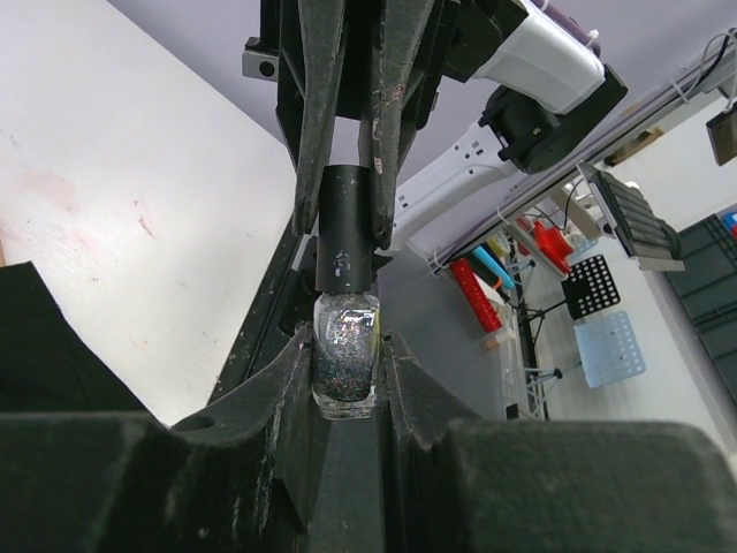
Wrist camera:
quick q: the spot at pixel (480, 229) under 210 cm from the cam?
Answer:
yes
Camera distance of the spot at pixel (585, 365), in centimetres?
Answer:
That's 249.6 cm.
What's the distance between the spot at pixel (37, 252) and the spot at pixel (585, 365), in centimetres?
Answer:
roughly 260.6 cm
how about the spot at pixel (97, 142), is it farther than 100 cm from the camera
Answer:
no
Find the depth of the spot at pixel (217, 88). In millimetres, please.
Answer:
Depth: 793 mm.
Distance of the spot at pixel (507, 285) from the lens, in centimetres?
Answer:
Close to 115.5 cm.
